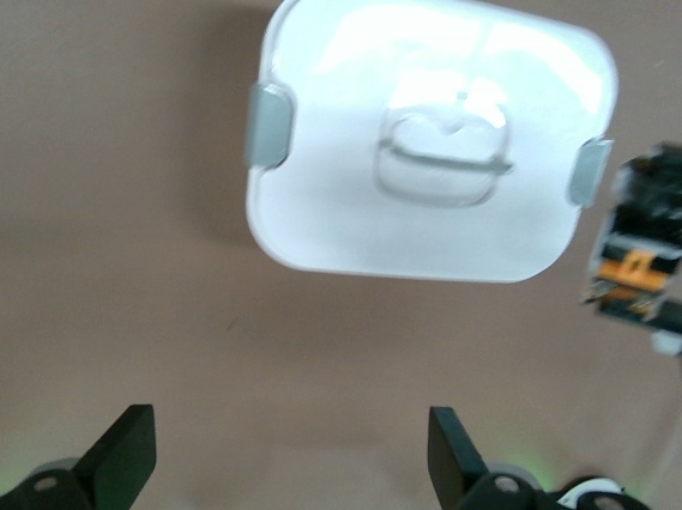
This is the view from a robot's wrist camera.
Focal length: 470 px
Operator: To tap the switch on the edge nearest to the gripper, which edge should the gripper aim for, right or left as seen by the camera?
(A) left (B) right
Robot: A
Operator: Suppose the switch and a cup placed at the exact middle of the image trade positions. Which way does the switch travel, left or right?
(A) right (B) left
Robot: B
